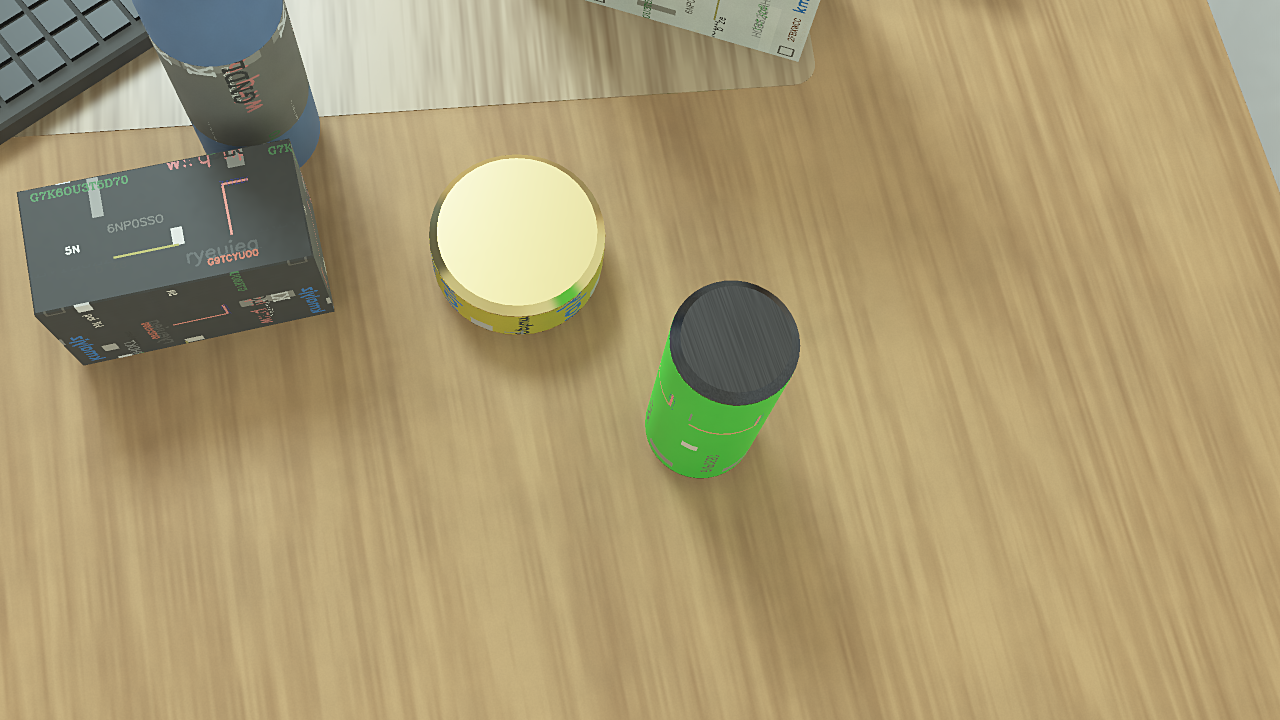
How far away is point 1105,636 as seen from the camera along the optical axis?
66.9 centimetres

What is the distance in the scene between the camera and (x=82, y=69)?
705mm

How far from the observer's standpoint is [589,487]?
0.67 meters

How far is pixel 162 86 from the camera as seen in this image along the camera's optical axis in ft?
2.36

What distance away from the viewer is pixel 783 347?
55.9cm

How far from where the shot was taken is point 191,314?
64.8cm

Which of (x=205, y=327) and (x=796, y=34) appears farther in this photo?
(x=796, y=34)

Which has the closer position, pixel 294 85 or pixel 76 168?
pixel 294 85

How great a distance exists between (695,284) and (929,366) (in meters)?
0.12

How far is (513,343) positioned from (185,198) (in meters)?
0.17

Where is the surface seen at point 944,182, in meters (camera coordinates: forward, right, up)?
(0.738, 0.160, 0.094)

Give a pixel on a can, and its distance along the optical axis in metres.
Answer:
[517, 244], 0.671 metres

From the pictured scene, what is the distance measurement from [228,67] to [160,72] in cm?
14.2

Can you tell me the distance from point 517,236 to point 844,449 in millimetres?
191

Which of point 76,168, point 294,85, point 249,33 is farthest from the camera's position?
point 76,168

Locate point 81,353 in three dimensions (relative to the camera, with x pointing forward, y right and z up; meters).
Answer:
(0.657, -0.262, 0.003)

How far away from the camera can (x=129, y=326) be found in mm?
642

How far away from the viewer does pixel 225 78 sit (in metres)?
0.61
